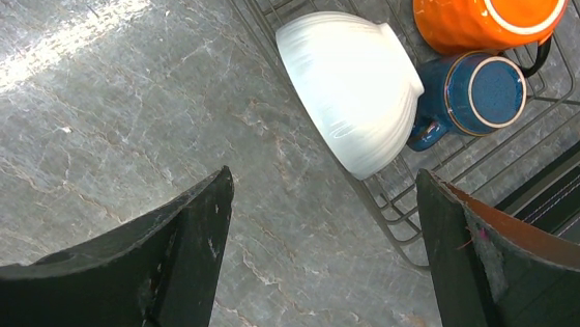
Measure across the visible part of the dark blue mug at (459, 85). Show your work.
True span: about 5.9 cm
Endpoints: (453, 56), (472, 135)
Span in the image = sqrt((472 - 453)^2 + (135 - 56)^2) = 81 px
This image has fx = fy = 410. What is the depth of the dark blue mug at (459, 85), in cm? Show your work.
Depth = focal length * true span / span in the image = 410 * 5.9 / 81 = 29.9 cm
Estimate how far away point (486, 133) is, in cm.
29.6
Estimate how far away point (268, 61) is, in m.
0.337
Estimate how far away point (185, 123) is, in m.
0.326
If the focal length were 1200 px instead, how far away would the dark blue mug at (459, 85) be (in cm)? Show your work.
Depth = focal length * true span / span in the image = 1200 * 5.9 / 81 = 87.4 cm
